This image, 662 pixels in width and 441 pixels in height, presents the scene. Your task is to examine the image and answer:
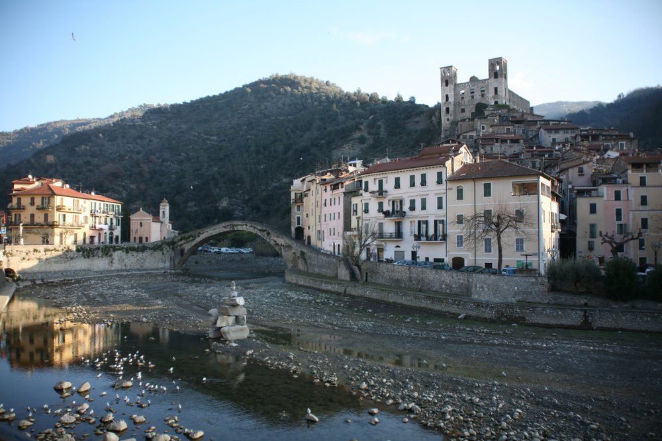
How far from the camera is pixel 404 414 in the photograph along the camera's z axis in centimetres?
1446

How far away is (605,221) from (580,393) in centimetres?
2760

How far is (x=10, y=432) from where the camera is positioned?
3604 mm

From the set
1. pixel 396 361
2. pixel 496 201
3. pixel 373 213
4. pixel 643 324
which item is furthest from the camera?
pixel 373 213

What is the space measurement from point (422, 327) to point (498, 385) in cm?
1008

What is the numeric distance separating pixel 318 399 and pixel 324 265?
32.2 meters

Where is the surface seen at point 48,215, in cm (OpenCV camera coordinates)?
(-3461, -57, 5772)

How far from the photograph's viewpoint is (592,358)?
20734 mm

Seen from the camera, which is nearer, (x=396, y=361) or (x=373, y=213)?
(x=396, y=361)

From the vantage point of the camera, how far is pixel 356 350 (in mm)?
22516

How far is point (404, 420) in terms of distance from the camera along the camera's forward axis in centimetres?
1402

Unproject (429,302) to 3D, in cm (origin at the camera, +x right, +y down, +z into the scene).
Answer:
(653, 542, 3108)

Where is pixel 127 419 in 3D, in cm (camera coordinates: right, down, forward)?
(-608, 595, 1407)

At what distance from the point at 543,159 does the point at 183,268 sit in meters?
51.7

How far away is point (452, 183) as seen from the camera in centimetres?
3900

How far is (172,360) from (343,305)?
16833 millimetres

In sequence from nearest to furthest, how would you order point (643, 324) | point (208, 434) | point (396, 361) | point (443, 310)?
point (208, 434) < point (396, 361) < point (643, 324) < point (443, 310)

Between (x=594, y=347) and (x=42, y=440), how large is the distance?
2257 cm

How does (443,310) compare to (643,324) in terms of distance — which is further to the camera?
(443,310)

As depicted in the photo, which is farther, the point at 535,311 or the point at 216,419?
the point at 535,311

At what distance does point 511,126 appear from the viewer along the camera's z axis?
76.6m

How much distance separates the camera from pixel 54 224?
57312mm

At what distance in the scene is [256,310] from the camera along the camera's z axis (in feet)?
111
